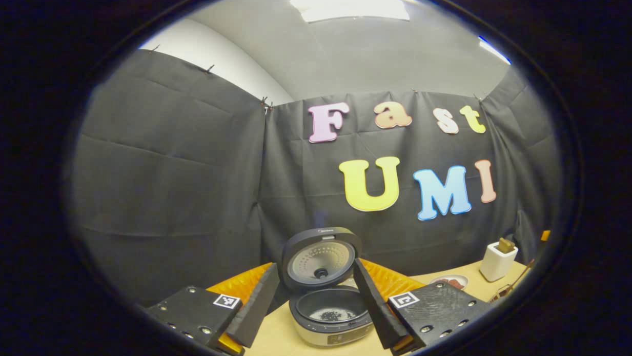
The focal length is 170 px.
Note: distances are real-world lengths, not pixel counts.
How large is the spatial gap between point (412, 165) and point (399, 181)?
140 mm

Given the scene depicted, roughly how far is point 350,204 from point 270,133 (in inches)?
34.34

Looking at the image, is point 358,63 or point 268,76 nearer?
point 358,63

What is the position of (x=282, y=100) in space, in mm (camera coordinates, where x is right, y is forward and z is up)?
(-687, 2930, 1795)

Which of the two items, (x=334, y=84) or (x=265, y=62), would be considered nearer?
(x=265, y=62)

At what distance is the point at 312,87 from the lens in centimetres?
302.8

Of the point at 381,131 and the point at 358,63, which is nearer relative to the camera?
the point at 381,131

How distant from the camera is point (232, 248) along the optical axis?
2.539ft

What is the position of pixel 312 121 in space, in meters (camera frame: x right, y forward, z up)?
(-0.023, 1.136, 0.469)

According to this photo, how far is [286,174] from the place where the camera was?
105.4cm

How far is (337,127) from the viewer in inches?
41.52

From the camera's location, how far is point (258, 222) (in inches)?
40.17

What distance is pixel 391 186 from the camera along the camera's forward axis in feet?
2.668

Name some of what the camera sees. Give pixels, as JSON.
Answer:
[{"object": "rice cooker", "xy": [333, 314]}]

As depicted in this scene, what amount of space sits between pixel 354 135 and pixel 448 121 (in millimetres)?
745

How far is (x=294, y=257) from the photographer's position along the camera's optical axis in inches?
14.17

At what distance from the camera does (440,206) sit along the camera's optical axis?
2.343 ft

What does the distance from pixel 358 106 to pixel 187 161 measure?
3.855ft
